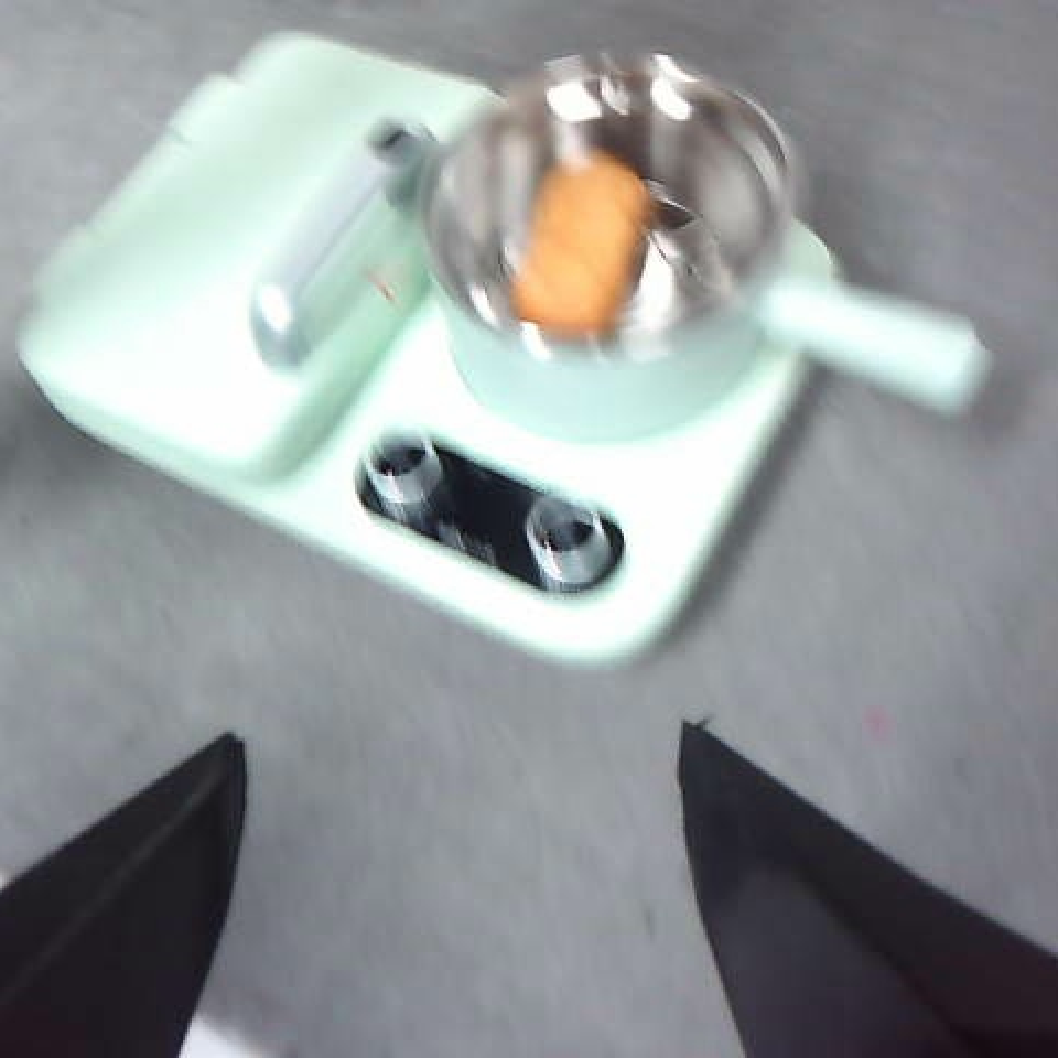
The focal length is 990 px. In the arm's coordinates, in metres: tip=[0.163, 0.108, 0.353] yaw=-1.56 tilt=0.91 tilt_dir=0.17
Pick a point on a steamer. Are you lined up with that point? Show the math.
Steamer: pixel (616, 355)
Where the gripper would land, going straight down: (612, 1001)
Gap right in the image: about 0.024 m
Gap up in the image: about 0.219 m
Image right, in the arm's axes = (cos(yaw), sin(yaw)) = (cos(-1.56), sin(-1.56)) = (0.011, -1.000)
Image up, in the arm's axes = (-sin(yaw), cos(yaw)) = (1.000, 0.011)
Move = gap right * image right + gap up * image up = 0.024 * (0.011, -1.000) + 0.219 * (1.000, 0.011) = (0.219, -0.022) m
New position = tip + move = (0.163, 0.108) + (0.219, -0.022) = (0.382, 0.086) m
Length of the move = sqrt(0.219^2 + (-0.022)^2) = 0.220 m
Lined up (within 0.02 m)? 0.220 >= 0.02, so no
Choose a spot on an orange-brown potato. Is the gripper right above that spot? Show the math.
Orange-brown potato: pixel (587, 245)
Where the gripper would land, going straight down: (612, 1001)
Gap right in the image: about 0.017 m, ignoring height (the point only appears left of the landing spot because of the viewpoint)
Gap up in the image: about 0.272 m
Image right, in the arm's axes = (cos(yaw), sin(yaw)) = (cos(-1.56), sin(-1.56)) = (0.011, -1.000)
Image up, in the arm's axes = (-sin(yaw), cos(yaw)) = (1.000, 0.011)
Move = gap right * image right + gap up * image up = 0.017 * (0.011, -1.000) + 0.272 * (1.000, 0.011) = (0.272, -0.014) m
New position = tip + move = (0.163, 0.108) + (0.272, -0.014) = (0.435, 0.094) m
Length of the move = sqrt(0.272^2 + (-0.014)^2) = 0.272 m
Lined up (within 0.02 m)? 0.272 >= 0.02, so no
